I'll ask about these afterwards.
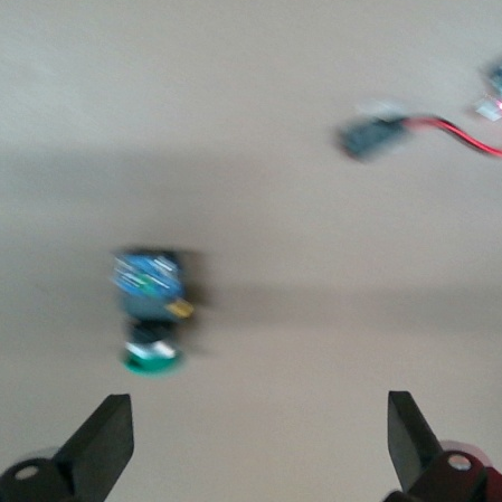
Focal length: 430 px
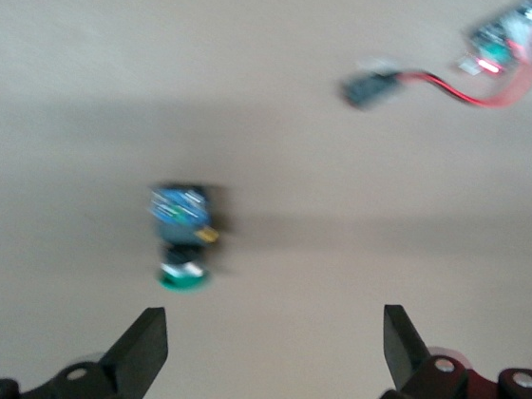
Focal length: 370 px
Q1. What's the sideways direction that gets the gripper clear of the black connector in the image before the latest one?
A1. left

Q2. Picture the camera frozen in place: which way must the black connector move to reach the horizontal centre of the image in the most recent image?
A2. left

